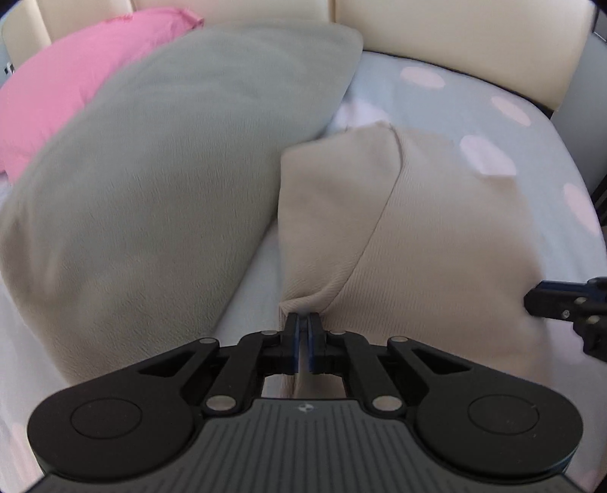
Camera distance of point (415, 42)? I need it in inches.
Around 14.6 in.
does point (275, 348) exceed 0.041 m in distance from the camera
yes
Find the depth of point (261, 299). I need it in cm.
The depth is 19.9 cm.
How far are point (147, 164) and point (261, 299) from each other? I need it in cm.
It's about 14.5 cm.
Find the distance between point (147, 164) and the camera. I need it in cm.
Around 20.0 cm.
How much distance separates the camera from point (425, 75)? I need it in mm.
362 mm.
